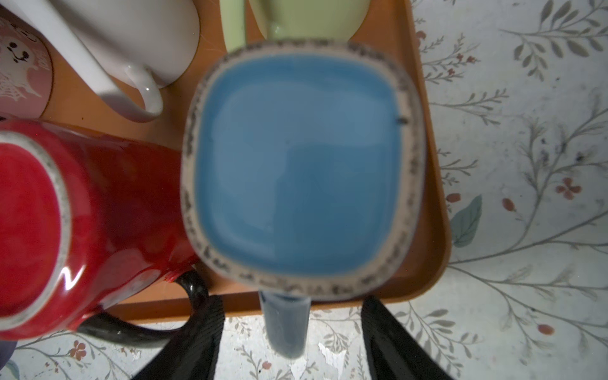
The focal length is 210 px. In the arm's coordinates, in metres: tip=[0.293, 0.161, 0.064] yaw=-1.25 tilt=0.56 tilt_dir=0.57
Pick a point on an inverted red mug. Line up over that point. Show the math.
Inverted red mug: at (98, 197)
Where the gripper would land: (307, 271)
Offset right in the picture ≈ -0.070 m
Offset up in the picture ≈ 0.044 m
Picture right, in the arm's axes = (cos(yaw), sin(yaw)) = (cos(-1.25), sin(-1.25)) = (0.315, -0.949)
Picture up, in the arm's axes = (-sin(yaw), cos(yaw)) = (0.949, 0.315)
Move = offset right · picture right + offset up · picture up = -0.070 · (0.315, -0.949) + 0.044 · (0.949, 0.315) = (0.020, 0.080) m
New position = tip + move = (0.293, 0.161) + (0.020, 0.080) = (0.313, 0.241) m
Length of the move = √(0.020² + 0.080²) = 0.082 m
Lined up before moving (within 0.02 m)? 0.082 ≥ 0.02, so no
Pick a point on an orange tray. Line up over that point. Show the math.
Orange tray: at (428, 184)
Where the gripper would land: (307, 271)
Offset right in the picture ≈ 0.077 m
Offset up in the picture ≈ 0.054 m
Picture right, in the arm's axes = (cos(yaw), sin(yaw)) = (cos(-1.25), sin(-1.25)) = (0.315, -0.949)
Picture up, in the arm's axes = (-sin(yaw), cos(yaw)) = (0.949, 0.315)
Move = offset right · picture right + offset up · picture up = 0.077 · (0.315, -0.949) + 0.054 · (0.949, 0.315) = (0.076, -0.056) m
New position = tip + move = (0.293, 0.161) + (0.076, -0.056) = (0.369, 0.105) m
Length of the move = √(0.076² + (-0.056)²) = 0.094 m
Lined up before moving (within 0.02 m)? 0.094 ≥ 0.02, so no
